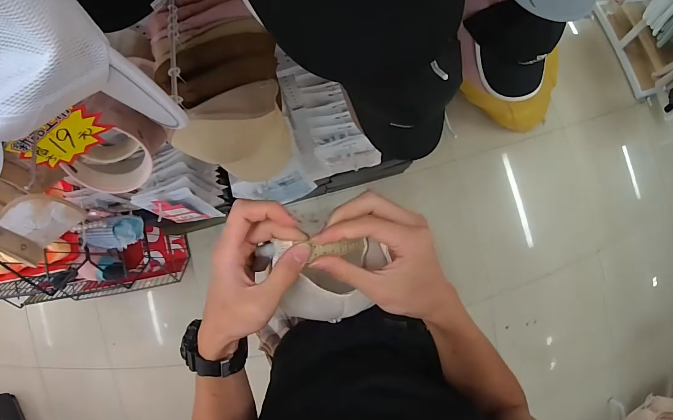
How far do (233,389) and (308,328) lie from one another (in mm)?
239

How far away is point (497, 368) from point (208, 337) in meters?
0.320

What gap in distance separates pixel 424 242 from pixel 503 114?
48.62 inches

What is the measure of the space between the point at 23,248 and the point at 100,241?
0.310 metres

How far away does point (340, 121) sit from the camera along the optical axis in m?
0.770

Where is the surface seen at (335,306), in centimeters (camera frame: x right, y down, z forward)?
(0.0, 9.5, 36.5)

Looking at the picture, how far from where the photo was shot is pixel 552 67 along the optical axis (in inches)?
45.26

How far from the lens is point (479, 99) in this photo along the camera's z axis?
1277 mm

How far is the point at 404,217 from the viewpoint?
33.3cm

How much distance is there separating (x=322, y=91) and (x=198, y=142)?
386mm

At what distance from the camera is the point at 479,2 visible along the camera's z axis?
0.449 metres

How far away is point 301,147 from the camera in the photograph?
35.47 inches

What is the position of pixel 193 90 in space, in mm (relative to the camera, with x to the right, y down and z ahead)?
(-166, -141, 407)

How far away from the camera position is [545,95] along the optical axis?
4.244 ft

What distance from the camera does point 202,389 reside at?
0.357m

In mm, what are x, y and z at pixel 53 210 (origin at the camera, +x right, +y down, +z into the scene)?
(-496, 11, 535)

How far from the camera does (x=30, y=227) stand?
0.512 meters

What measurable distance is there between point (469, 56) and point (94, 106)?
1.847ft
